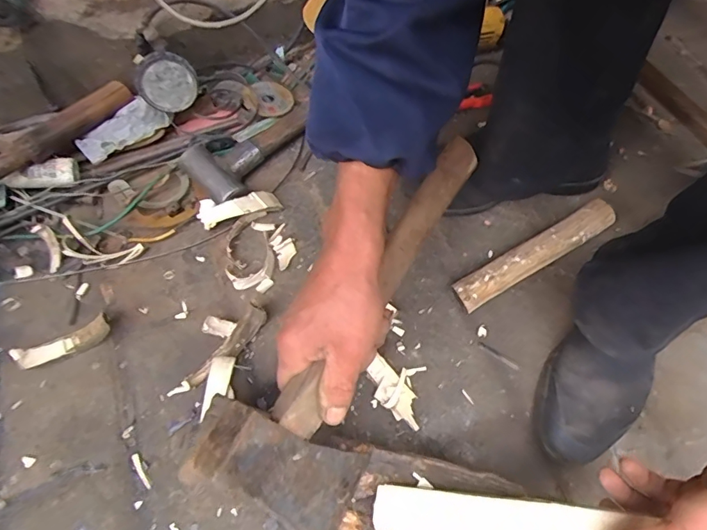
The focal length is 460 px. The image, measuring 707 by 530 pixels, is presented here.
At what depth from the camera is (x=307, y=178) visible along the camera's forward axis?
0.618 metres

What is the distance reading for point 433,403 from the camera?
49.7cm

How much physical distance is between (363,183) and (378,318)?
0.331 ft

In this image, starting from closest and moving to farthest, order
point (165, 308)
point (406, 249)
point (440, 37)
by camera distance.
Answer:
point (440, 37)
point (406, 249)
point (165, 308)

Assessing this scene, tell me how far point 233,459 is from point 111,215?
16.35 inches

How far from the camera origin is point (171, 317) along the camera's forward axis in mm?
558

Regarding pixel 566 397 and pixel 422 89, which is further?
pixel 566 397

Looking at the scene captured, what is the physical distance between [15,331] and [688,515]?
0.655m

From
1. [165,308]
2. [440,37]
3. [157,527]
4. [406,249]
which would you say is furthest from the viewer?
[165,308]

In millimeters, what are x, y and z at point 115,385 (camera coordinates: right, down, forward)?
(-251, 126, 535)

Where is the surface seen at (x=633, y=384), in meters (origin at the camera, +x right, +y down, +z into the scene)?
(0.282, 0.120, 0.447)

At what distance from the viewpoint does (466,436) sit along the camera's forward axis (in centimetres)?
48.5

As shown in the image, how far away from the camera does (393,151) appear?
319mm

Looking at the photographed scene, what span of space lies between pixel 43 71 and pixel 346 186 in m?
0.482

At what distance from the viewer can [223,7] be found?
1.990 feet

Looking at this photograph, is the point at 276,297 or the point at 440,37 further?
the point at 276,297

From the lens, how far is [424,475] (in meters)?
0.411

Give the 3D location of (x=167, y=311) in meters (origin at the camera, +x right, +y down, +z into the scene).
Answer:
(-0.209, 0.051, 0.561)

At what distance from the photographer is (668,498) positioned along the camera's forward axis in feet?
1.133

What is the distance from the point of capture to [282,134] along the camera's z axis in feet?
2.021

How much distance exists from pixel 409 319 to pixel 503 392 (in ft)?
0.419

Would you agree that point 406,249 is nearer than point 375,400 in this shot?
Yes

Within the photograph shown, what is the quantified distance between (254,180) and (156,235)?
134mm
